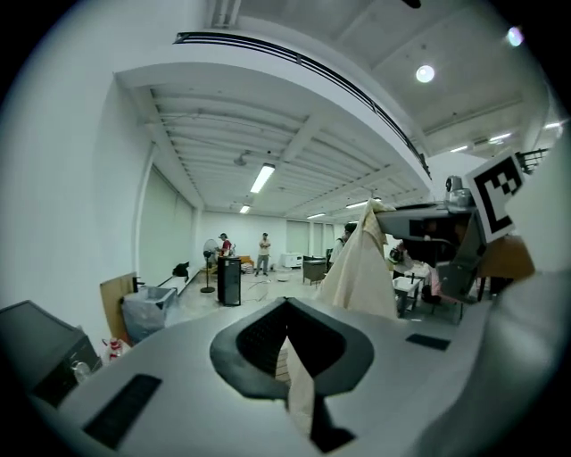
Guess how far point <188, 257> is from the lens. Answer in m. Digits only.
4.40
Of point <211, 146> and point <344, 181>, which is a longer way from the camera?
point <344, 181>
is point <222, 266> nearer to camera compared to point <263, 174>
No
Point <268, 278> or point <343, 172>: which one is nearer the camera?
point <343, 172>
